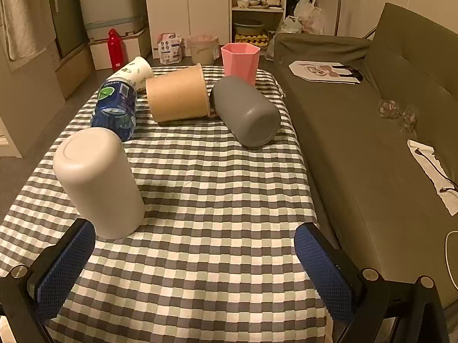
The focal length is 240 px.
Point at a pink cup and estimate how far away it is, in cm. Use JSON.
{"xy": [240, 61], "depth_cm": 37.5}
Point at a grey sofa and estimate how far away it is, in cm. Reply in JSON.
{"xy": [390, 125], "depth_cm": 67.6}
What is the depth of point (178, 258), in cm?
21.5
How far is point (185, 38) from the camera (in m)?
1.911
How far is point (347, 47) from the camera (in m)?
0.989
